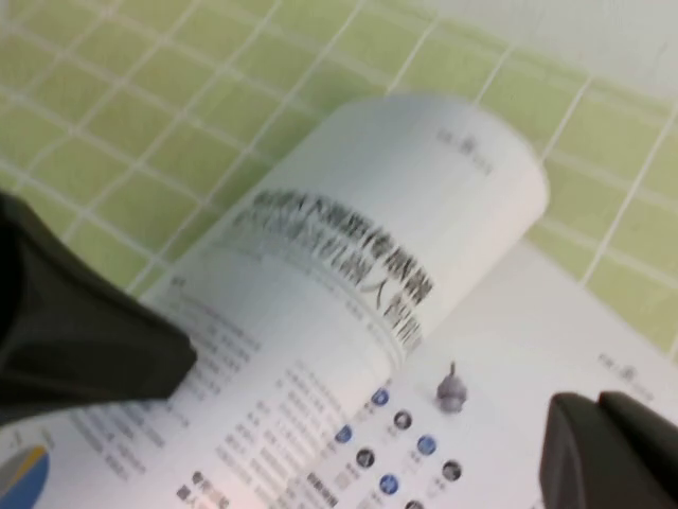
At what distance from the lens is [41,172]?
36.3cm

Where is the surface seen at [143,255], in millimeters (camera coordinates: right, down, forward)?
(-100, -7, 334)

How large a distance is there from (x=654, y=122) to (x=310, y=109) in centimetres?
18.6

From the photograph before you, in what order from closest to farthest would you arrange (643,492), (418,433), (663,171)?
1. (643,492)
2. (418,433)
3. (663,171)

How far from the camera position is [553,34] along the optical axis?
14.11 inches

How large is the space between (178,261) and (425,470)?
0.521ft

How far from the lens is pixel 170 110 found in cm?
37.6

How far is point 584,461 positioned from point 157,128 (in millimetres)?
330

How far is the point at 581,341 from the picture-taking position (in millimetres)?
298

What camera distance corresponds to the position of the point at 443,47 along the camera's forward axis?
0.38 meters

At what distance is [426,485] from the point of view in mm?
274

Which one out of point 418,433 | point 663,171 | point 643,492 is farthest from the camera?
point 663,171

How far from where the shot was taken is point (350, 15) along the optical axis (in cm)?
39.8

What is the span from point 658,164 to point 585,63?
7.1 centimetres

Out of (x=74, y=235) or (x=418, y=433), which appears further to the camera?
(x=74, y=235)

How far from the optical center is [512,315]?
30.6 centimetres

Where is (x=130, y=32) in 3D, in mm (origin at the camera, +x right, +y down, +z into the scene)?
(-129, -148, 406)

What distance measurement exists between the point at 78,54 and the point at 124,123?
0.217ft

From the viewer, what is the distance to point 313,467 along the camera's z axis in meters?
0.28

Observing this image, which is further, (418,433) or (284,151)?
(284,151)

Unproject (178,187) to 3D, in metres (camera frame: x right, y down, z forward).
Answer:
(-0.086, -0.044, 0.352)

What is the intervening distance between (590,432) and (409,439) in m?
0.19

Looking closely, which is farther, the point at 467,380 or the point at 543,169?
the point at 543,169
